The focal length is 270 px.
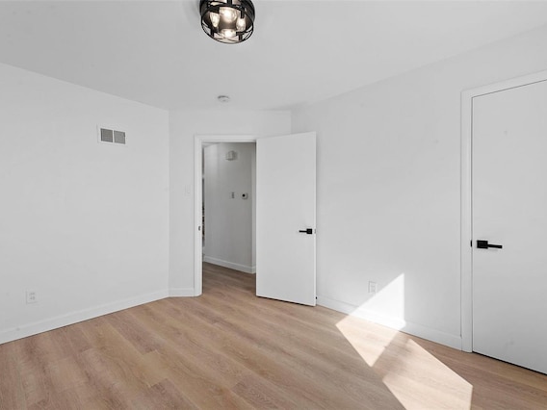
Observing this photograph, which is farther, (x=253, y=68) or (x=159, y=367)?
(x=253, y=68)

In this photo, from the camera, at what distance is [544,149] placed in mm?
2024

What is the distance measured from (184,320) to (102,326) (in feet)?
2.61

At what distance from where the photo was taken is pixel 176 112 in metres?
3.61

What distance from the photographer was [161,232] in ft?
11.7

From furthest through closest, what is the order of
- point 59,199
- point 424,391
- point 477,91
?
point 59,199
point 477,91
point 424,391

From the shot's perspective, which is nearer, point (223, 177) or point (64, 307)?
point (64, 307)

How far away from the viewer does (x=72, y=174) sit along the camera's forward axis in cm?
279

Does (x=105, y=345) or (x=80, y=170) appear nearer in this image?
(x=105, y=345)

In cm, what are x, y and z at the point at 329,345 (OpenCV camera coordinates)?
(49, 123, 240)

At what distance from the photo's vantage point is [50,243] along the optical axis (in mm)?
2652

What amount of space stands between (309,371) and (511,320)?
1604 mm

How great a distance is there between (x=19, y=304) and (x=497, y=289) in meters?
4.12

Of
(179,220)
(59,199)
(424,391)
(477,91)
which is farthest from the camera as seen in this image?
(179,220)

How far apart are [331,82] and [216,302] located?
2.86 meters

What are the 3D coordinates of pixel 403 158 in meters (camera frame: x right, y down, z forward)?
(1.27, -0.45, 2.70)

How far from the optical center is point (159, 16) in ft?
5.96

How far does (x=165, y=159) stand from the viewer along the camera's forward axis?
3.59 meters

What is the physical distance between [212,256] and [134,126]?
304 cm

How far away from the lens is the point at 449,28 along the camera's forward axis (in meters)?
2.01

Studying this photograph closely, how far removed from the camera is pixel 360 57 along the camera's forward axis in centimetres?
239

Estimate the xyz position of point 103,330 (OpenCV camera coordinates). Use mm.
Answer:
(-1662, 1226, 2631)

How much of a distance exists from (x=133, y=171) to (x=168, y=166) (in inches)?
18.2
